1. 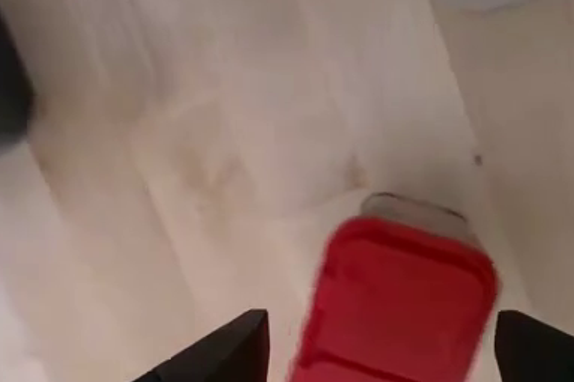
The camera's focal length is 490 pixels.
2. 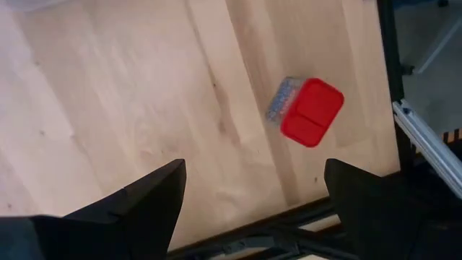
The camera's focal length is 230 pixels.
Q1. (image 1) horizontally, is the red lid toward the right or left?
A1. right

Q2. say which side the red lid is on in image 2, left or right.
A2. right

